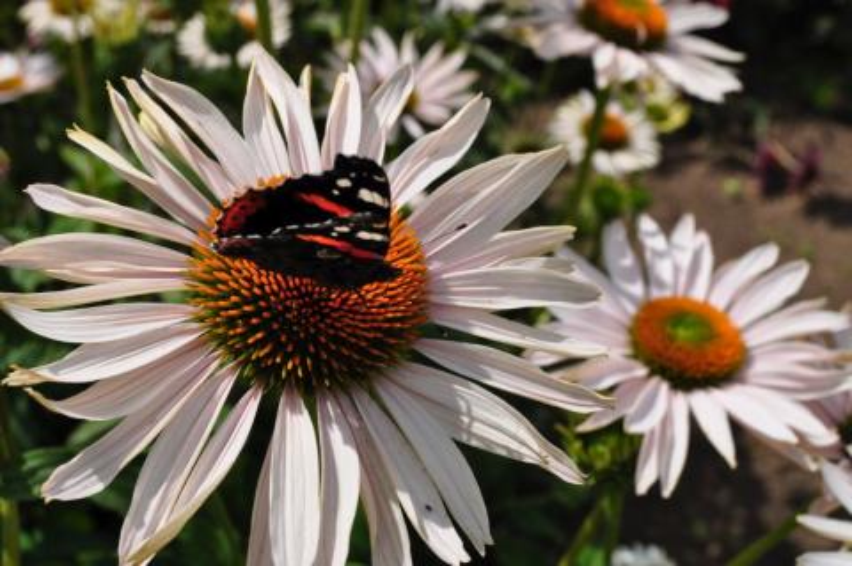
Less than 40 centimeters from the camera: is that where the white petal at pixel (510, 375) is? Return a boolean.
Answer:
true
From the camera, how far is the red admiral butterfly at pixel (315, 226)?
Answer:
The red admiral butterfly at pixel (315, 226) sits about 24.1 centimeters away.
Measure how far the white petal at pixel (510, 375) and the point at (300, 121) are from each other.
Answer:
They're about 6.3 centimeters apart.
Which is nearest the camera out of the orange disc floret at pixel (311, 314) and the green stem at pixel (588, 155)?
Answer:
The orange disc floret, by the look of it.
